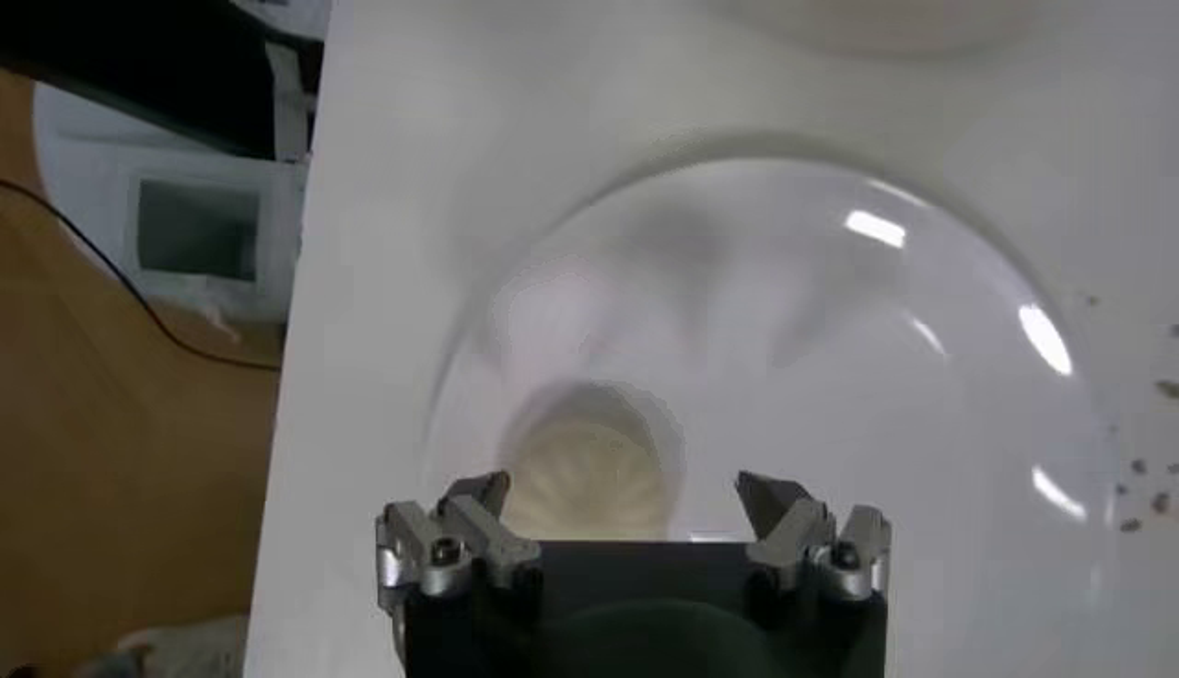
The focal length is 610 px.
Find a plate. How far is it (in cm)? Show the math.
Location: (833, 349)
Opposite edges: (502, 274), (1110, 517)
Size in pixels = √((1110 − 502)² + (517 − 274)²) = 655 px
Actual size ≈ 31.8 cm
Depth = focal length × actual size / size in pixels = 610 × 31.8 / 655 = 29.6 cm
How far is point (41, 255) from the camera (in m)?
1.03
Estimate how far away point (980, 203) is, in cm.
30.3
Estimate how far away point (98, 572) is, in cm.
101.2
